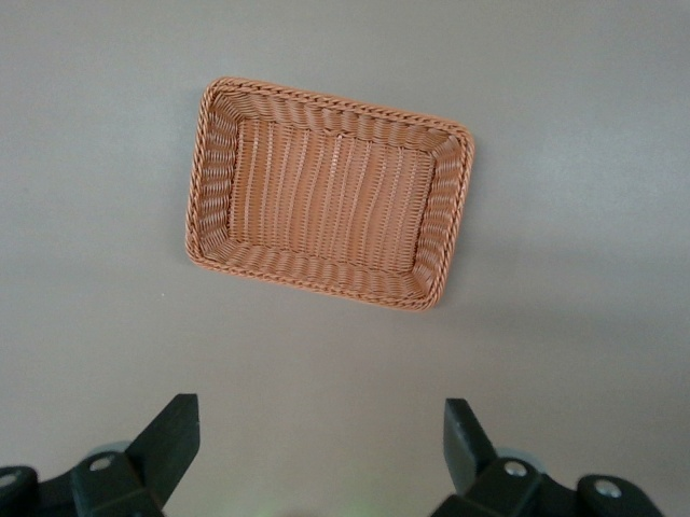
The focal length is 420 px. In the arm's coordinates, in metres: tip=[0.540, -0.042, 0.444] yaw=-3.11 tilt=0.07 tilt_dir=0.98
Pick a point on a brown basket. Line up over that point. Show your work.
Brown basket: pixel (329, 194)
Spot straight below the gripper: (353, 262)
Error right in the picture ≈ -0.033 m
Error up in the picture ≈ 0.096 m
Picture right, in the arm's axes = (cos(yaw), sin(yaw)) = (cos(-3.11), sin(-3.11)) = (-1.000, -0.032)
Picture up, in the arm's axes = (-sin(yaw), cos(yaw)) = (0.032, -1.000)
Move = error right × picture right + error up × picture up = -0.033 × (-1.000, -0.032) + 0.096 × (0.032, -1.000) = (0.036, -0.095) m
New position = tip + move = (0.540, -0.042) + (0.036, -0.095) = (0.576, -0.137) m
Distance to move = √(0.036² + (-0.095)²) = 0.102 m
Lined up before the move (within 0.02 m)? 0.102 ≥ 0.02, so no
